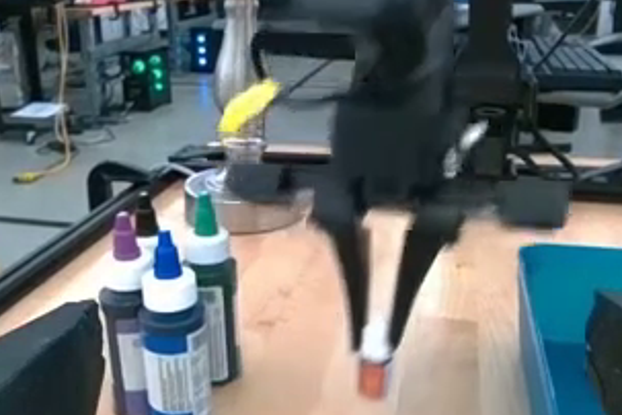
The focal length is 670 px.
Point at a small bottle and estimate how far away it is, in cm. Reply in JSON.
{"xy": [171, 315], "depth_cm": 33.3}
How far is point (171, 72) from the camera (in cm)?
511.7
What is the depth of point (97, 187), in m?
0.74
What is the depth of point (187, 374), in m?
0.34
